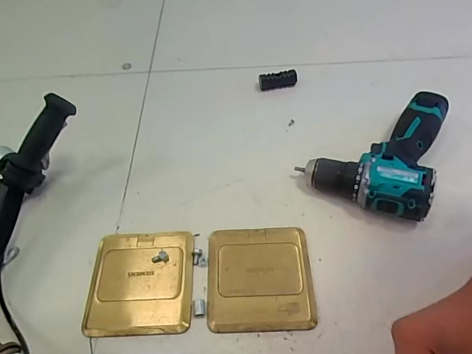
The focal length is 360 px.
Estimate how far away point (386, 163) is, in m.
0.47
